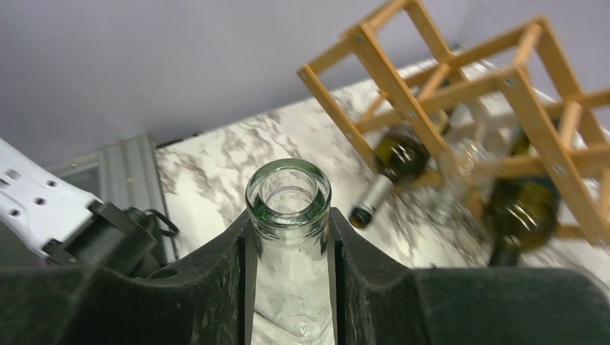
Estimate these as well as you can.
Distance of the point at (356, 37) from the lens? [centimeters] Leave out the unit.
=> 33.7
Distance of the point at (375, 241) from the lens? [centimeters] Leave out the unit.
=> 43.2
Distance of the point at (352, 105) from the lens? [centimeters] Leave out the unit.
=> 62.1
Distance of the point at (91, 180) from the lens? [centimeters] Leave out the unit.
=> 52.0
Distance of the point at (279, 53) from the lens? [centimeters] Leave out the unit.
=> 58.4
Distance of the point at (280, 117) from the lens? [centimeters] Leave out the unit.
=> 60.5
